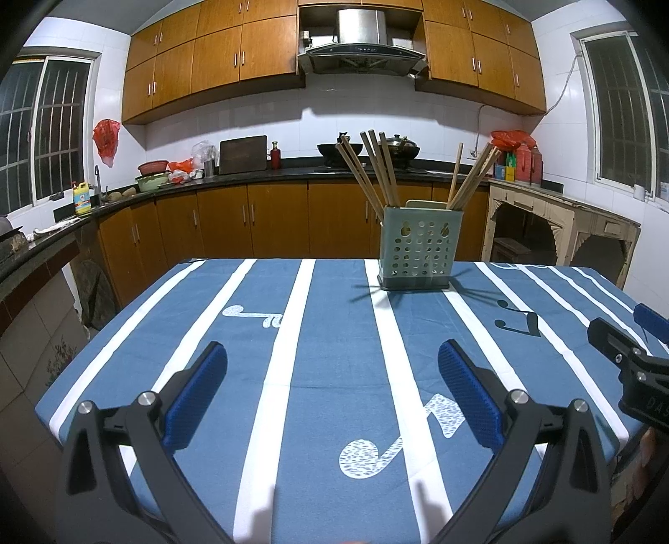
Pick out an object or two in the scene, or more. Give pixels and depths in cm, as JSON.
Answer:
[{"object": "chopsticks", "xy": [382, 173], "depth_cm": 33.4}, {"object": "green holder", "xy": [420, 247], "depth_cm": 40.4}, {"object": "counter", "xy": [317, 335], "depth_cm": 32.9}]

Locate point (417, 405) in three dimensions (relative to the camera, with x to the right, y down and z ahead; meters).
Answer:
(0.082, 0.131, 0.221)

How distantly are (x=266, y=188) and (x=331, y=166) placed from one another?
0.493 m

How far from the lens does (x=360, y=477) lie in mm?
155

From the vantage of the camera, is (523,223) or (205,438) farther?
(523,223)

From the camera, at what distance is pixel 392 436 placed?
0.191 meters

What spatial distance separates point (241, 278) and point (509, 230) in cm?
175.7

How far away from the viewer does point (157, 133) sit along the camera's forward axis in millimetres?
1787

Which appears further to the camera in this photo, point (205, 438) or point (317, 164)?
point (317, 164)

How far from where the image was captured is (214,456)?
0.533 feet

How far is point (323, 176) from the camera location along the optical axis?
1450mm

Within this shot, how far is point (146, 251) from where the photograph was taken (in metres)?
1.456

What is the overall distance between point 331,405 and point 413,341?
0.142m

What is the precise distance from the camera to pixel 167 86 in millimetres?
1305

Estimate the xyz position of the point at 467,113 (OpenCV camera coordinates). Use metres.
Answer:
(1.149, -1.375, 1.686)

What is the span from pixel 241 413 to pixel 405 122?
7.117ft

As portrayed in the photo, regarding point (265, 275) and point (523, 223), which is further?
point (523, 223)

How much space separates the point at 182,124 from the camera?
177.4 cm
